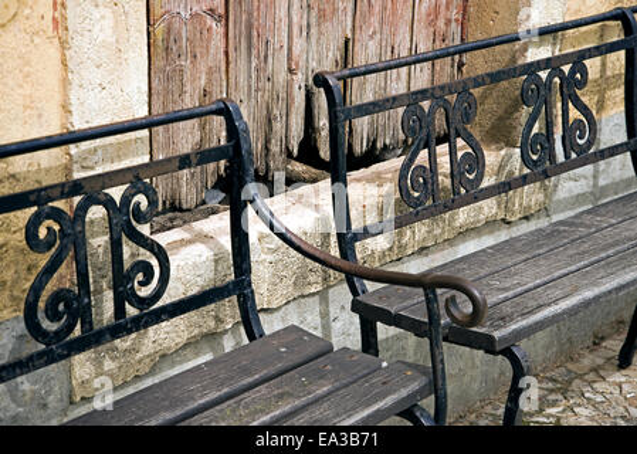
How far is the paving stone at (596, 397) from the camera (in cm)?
398.3
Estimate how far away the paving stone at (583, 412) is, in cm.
387.5
